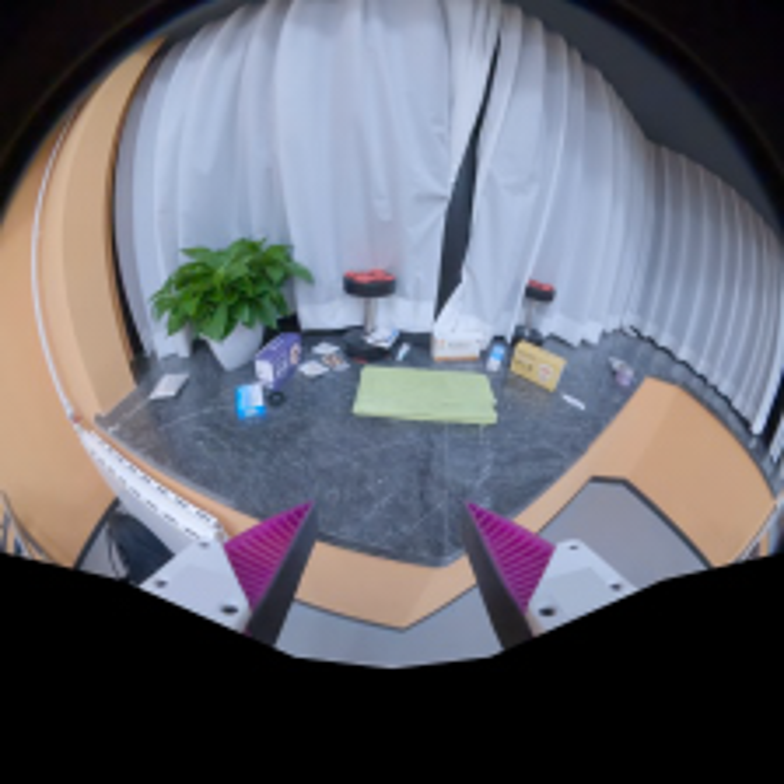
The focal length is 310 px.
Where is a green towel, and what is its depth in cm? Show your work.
Location: (428, 400)
Edge pixels: (358, 391), (495, 399)
Apparent span = √((495 − 358)² + (399 − 391)²) = 137 px
Real span ≈ 37.2 cm
Distance = focal length × real span ÷ apparent span = 310 × 37.2 ÷ 137 = 84.2 cm
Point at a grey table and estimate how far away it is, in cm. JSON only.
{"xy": [351, 474], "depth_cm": 60.1}
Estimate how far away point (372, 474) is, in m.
0.604
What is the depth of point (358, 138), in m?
0.601
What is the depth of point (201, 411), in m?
0.710
